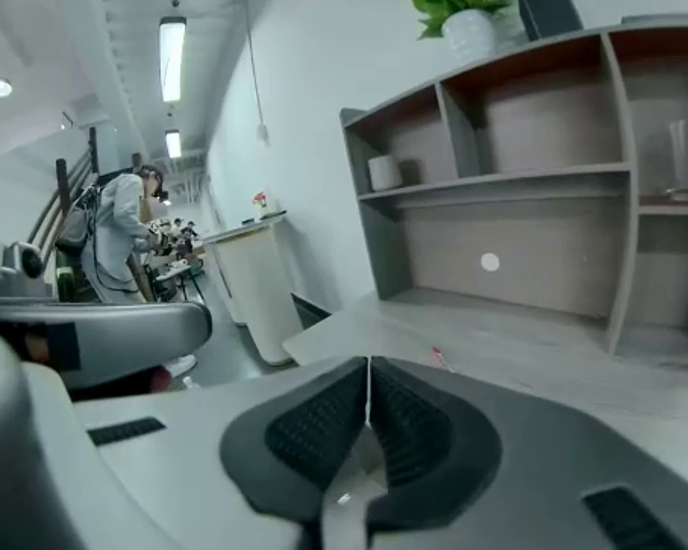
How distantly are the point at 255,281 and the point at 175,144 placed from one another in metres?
3.42

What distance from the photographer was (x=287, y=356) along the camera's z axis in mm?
1215

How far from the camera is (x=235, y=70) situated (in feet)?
4.69

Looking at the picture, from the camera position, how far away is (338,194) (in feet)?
3.05

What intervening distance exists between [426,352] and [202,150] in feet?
16.26

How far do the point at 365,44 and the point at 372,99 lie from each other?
194 mm

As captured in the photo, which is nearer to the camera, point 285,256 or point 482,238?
point 482,238

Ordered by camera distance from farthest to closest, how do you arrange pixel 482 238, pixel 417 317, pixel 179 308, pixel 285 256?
pixel 285 256, pixel 417 317, pixel 482 238, pixel 179 308

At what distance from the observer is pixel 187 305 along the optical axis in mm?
105

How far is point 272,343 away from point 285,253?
0.74 m

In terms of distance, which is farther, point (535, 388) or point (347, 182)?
point (347, 182)

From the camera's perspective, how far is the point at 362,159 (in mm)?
609

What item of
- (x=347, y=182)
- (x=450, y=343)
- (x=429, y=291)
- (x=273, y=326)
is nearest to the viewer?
(x=450, y=343)

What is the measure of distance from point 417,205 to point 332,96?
566 mm

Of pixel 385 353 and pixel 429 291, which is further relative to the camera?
pixel 429 291

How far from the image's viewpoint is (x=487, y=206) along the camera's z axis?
467 millimetres

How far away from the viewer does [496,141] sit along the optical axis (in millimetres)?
386

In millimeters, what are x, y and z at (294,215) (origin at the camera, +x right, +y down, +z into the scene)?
(-304, -354, 1353)

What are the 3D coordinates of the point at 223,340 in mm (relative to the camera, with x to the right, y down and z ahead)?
(-874, 482, 1585)

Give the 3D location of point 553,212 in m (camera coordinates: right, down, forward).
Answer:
(0.437, -0.120, 0.349)

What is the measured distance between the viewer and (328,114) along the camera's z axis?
2.585 ft

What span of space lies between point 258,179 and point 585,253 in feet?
6.33

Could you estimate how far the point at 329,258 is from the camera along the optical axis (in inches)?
47.07
